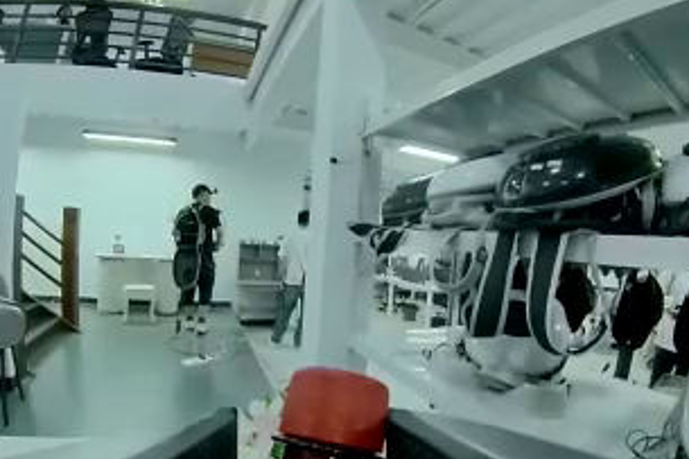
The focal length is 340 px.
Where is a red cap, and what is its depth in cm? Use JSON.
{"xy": [330, 405], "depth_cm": 8.9}
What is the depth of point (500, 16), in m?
1.765
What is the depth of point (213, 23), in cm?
397.7
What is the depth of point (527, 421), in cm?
66.4
